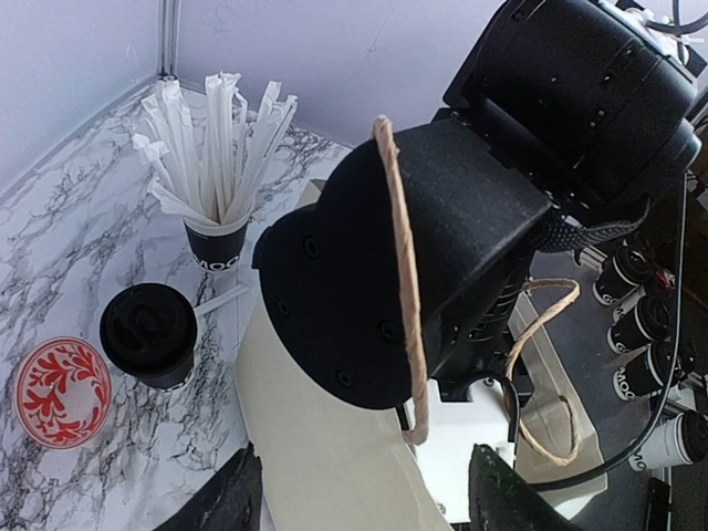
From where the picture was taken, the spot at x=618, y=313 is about 26 in away.
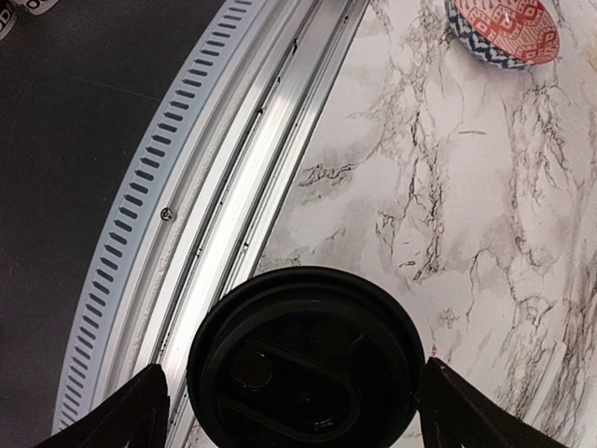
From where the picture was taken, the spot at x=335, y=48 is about 10 in away.
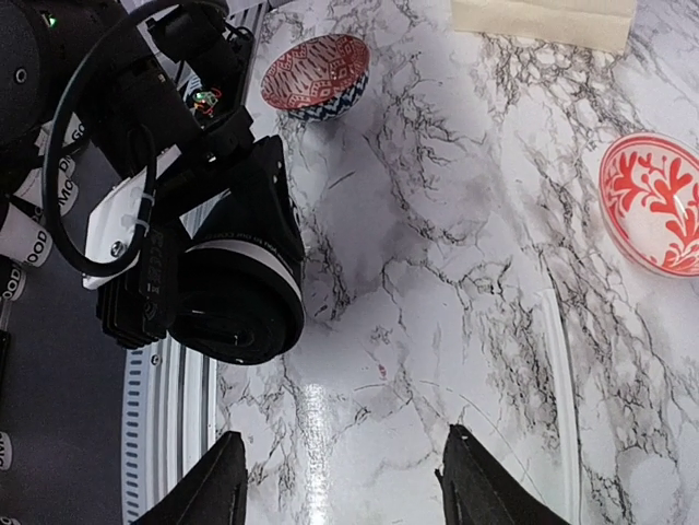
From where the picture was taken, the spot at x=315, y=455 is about 10 in away.
